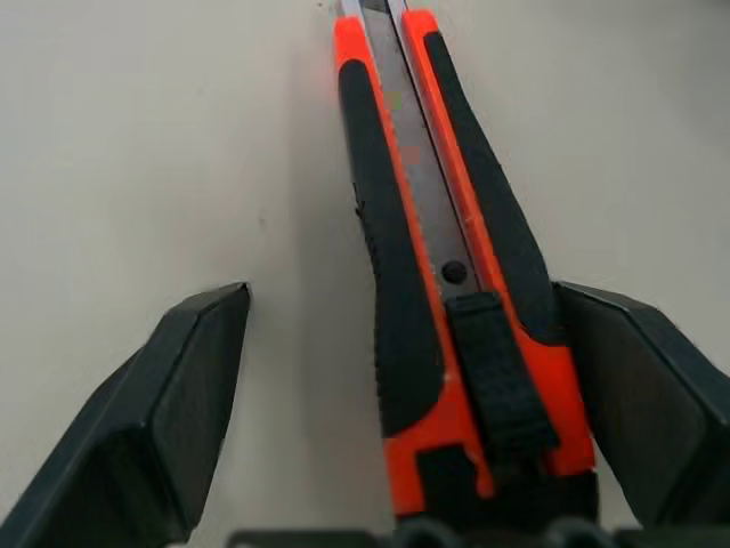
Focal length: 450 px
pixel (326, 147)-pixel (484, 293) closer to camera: pixel (484, 293)
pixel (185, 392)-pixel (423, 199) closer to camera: pixel (185, 392)
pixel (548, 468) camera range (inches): 2.8
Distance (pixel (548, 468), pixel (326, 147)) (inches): 3.5
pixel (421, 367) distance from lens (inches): 3.0
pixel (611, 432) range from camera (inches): 3.0
